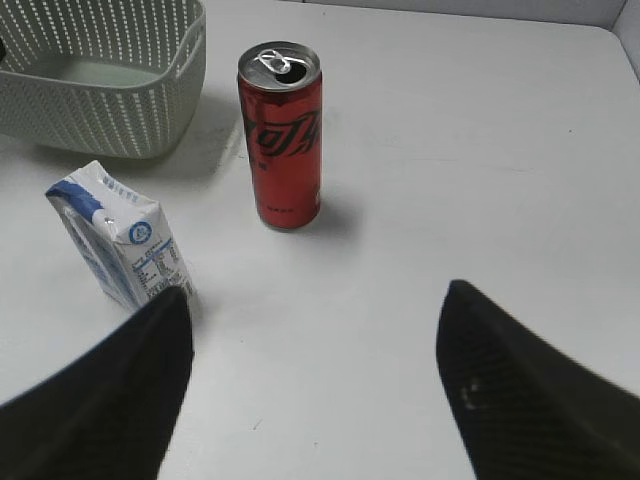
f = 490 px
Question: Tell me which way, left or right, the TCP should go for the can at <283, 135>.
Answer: left

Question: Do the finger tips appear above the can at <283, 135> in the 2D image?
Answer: no

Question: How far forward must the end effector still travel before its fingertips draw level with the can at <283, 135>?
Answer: 0.215 m

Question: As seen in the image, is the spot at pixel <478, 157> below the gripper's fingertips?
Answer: no

